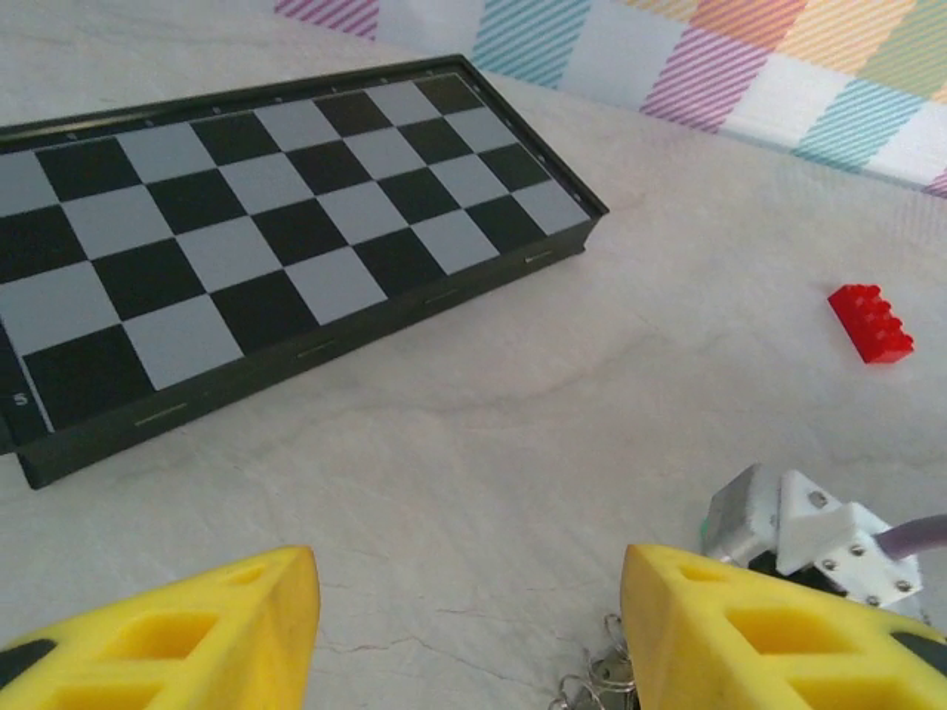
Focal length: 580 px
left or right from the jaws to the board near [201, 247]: Left.
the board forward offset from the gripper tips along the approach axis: 22.3 centimetres.
